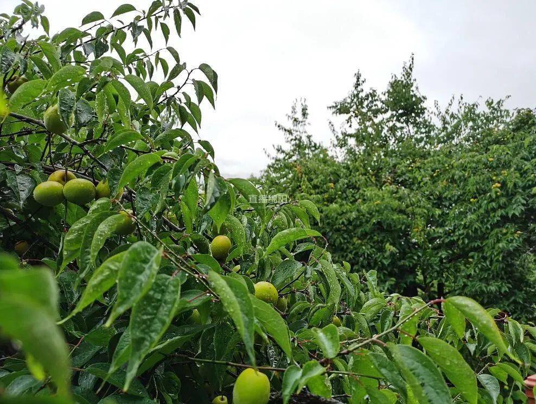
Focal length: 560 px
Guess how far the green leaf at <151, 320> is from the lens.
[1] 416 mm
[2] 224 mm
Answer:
[1]
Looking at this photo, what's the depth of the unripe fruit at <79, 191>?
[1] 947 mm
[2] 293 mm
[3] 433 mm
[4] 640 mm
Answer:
[4]
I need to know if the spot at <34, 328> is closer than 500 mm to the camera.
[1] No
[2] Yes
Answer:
[2]
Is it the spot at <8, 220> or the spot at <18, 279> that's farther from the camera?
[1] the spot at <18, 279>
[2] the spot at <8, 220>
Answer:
[2]
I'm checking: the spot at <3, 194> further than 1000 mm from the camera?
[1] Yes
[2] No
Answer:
[2]
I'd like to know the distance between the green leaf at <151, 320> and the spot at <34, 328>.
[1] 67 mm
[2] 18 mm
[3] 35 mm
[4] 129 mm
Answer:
[4]
